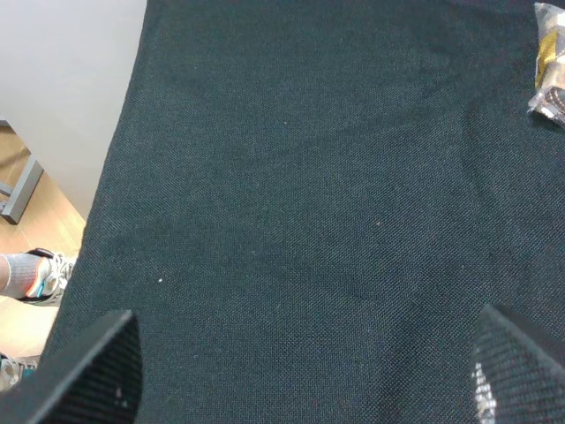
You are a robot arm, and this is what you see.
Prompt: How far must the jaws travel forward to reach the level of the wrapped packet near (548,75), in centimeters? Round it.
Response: 36 cm from the fingertips.

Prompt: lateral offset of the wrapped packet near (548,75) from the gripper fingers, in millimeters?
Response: Something like 216 mm right.

